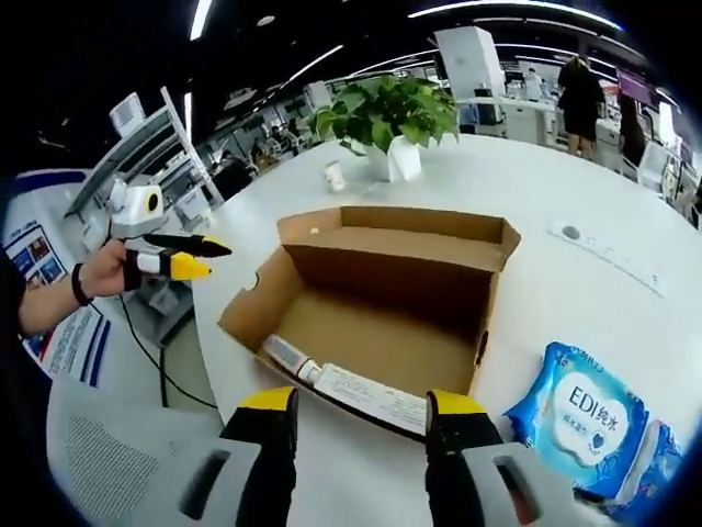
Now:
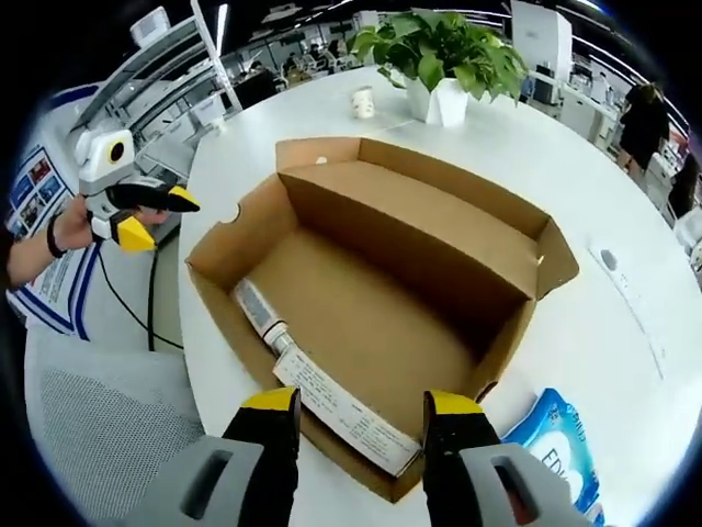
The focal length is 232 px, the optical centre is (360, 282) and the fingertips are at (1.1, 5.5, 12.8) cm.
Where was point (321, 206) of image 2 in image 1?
[323, 264]
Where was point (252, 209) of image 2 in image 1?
[268, 276]
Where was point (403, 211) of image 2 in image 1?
[388, 249]
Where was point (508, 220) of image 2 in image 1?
[474, 236]
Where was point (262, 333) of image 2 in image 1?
[296, 371]
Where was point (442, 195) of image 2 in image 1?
[417, 235]
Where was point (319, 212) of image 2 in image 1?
[321, 270]
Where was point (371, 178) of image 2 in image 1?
[357, 235]
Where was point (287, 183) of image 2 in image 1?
[292, 252]
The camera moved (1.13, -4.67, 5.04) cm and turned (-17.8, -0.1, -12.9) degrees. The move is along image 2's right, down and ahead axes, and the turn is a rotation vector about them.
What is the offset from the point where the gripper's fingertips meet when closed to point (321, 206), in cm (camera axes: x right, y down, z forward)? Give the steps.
Match in image 1: (323, 264)
Lens distortion: too large to triangulate
Depth ≈ 24.0 cm
Right of the camera ≈ -4.2 cm
Down from the camera ≈ -8.2 cm
Offset = (right, down, depth) − fingertips = (-4.2, -8.2, 24.0) − (1.1, 5.5, 12.8) = (-5.3, -13.7, 11.2) cm
Between the fingers? no
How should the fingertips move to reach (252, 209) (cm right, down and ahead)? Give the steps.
Match in image 1: (268, 276)
Lens distortion: too large to triangulate
Depth ≈ 24.3 cm
Right of the camera ≈ -12.8 cm
Down from the camera ≈ -8.7 cm
Offset = (right, down, depth) − fingertips = (-12.8, -8.7, 24.3) − (1.1, 5.5, 12.8) = (-13.9, -14.2, 11.5) cm
Between the fingers? no
